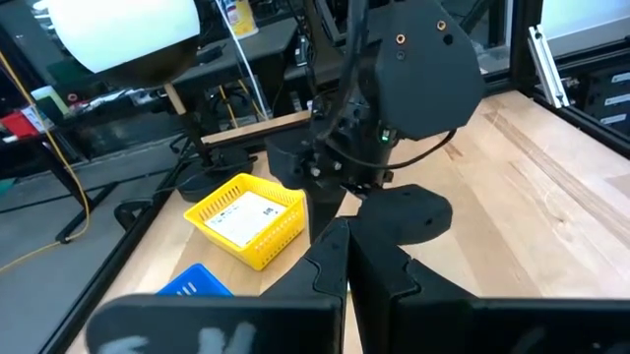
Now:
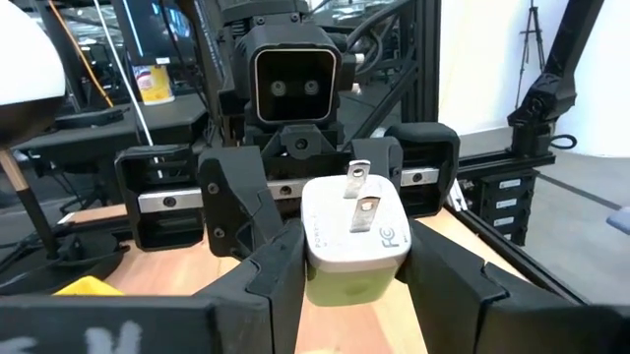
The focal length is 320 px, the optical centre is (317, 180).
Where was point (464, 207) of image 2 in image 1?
[565, 104]
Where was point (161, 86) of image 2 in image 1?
[246, 18]
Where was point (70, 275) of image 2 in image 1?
[223, 177]
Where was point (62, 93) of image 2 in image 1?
[198, 32]
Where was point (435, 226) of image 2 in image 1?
[532, 123]
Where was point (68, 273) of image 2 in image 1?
[221, 176]
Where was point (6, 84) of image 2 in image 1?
[169, 28]
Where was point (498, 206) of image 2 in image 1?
[607, 102]
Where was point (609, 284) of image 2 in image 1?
out of view
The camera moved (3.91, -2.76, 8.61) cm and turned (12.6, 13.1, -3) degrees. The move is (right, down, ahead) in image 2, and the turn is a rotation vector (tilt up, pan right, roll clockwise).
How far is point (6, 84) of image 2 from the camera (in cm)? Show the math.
In image 1: (169, 28)
Lens distortion: small
Corrected for the turn = (169, 28) rotated by (-12.6, -13.1, 3) degrees = (93, 83)
Disparity in x = 93 - 6 = 87 px
Pixels from centre = 93 - 317 = -224 px
Depth = (focal length * move right - pixels from centre * move ahead) / disparity = (320 * 3.91 - (-224) * 8.61) / 87 = (1251.2 - (-1928.64)) / 87 = 3179.84 / 87 = 36.5 cm
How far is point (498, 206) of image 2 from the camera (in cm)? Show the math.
In image 1: (607, 102)
Lens distortion: small
Corrected for the turn = (607, 102) rotated by (-12.6, -13.1, 3) degrees = (492, 191)
Disparity in y = 191 - 206 = -15 px
Pixels from centre = 191 - 180 = 11 px
Depth = (focal length * move down - pixels from centre * move ahead) / disparity = (320 * (-2.76) - 11 * 8.61) / (-15) = (-883.2 - 94.71) / (-15) = -977.91 / (-15) = 65.2 cm
